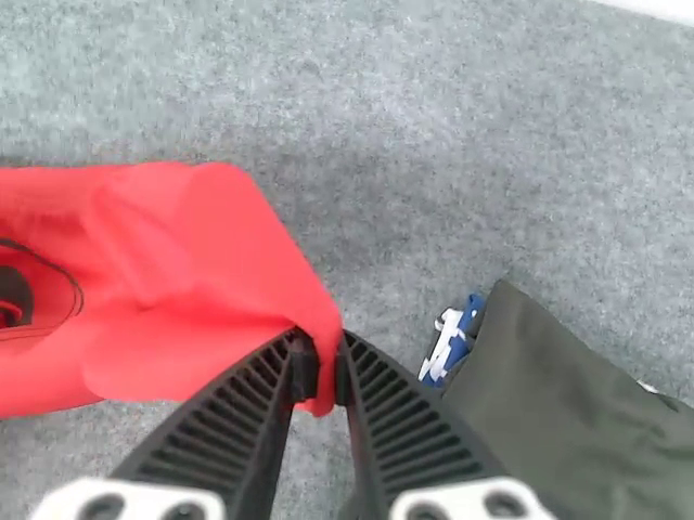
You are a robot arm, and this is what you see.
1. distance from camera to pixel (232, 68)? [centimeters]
30.8
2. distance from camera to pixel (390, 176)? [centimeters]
31.4
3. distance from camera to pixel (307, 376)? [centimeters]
12.4
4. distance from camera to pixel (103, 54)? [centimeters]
29.8
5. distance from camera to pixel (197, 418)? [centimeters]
9.3
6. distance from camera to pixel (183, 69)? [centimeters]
30.4
